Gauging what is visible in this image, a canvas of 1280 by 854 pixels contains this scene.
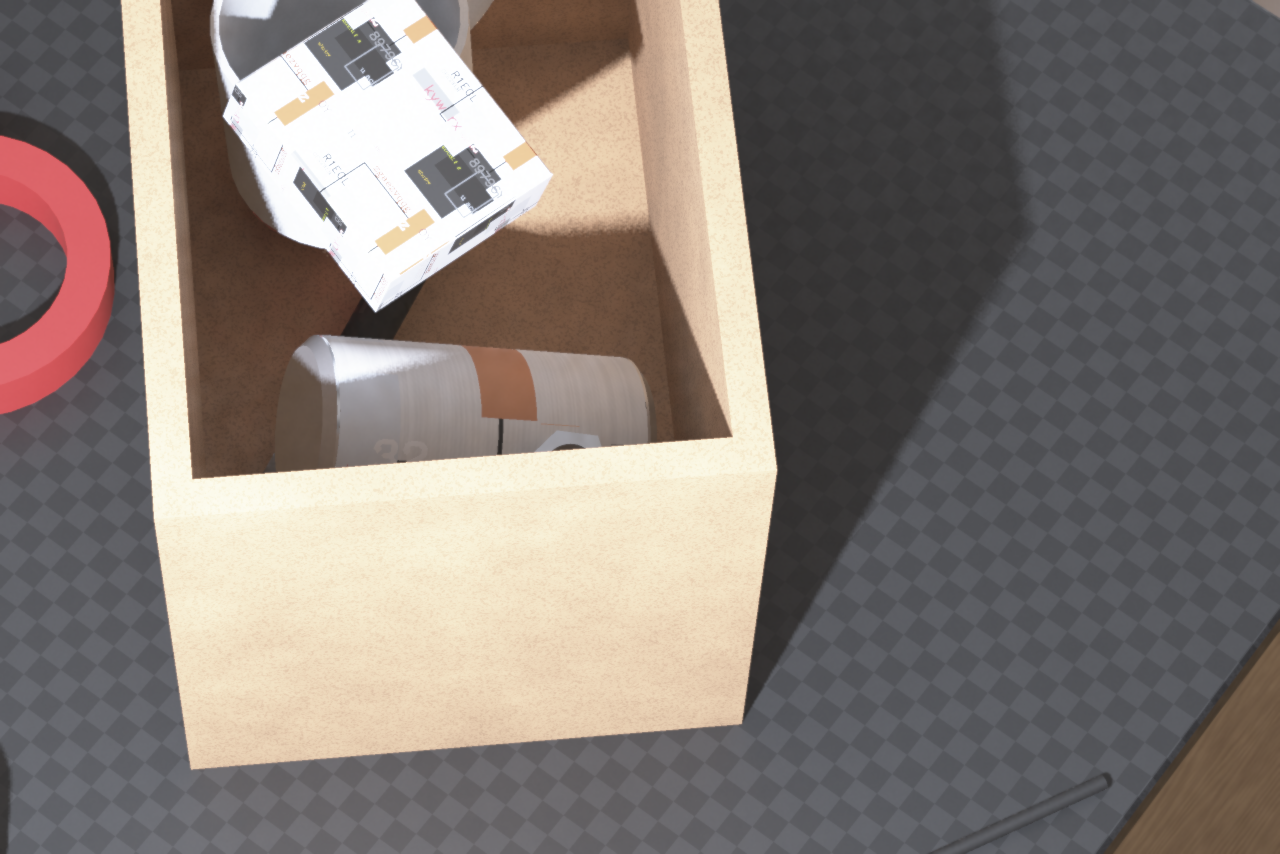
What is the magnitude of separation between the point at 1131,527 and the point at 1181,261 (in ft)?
0.375

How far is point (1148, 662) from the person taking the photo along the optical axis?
1742mm

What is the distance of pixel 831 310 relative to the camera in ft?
5.906

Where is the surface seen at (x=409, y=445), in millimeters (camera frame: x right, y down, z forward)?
(-79, 6, 1625)

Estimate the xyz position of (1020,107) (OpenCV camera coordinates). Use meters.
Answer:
(0.147, -0.124, 1.841)

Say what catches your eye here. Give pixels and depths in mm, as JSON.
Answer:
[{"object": "box", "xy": [386, 146], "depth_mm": 1617}]

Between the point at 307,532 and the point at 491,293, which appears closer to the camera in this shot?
the point at 307,532

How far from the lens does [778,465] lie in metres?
1.772

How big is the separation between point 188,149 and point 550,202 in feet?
0.460

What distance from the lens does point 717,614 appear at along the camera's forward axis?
5.353 feet

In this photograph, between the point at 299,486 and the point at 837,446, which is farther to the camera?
the point at 837,446

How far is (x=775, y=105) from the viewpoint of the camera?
6.029ft

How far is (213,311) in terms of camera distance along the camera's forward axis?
5.867 feet

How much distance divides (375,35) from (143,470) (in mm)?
221

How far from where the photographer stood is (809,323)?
70.77 inches

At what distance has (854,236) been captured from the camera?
181.4 cm

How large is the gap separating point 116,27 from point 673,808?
386 mm
